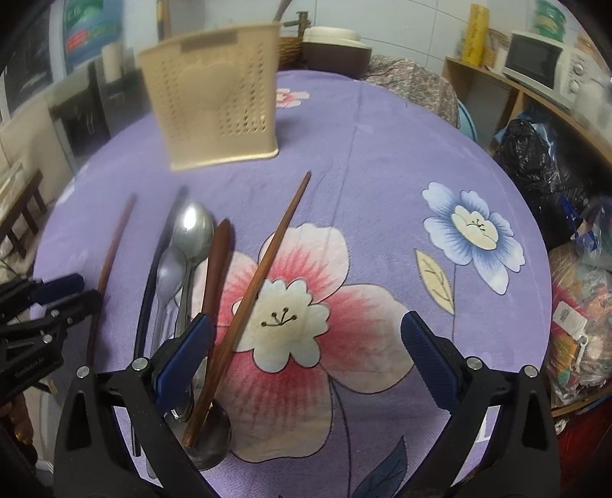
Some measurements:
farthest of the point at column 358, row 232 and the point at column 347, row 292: the point at column 358, row 232
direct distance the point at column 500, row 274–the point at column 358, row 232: 0.148 meters
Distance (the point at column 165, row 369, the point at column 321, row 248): 0.136 meters
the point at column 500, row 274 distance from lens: 0.167 meters
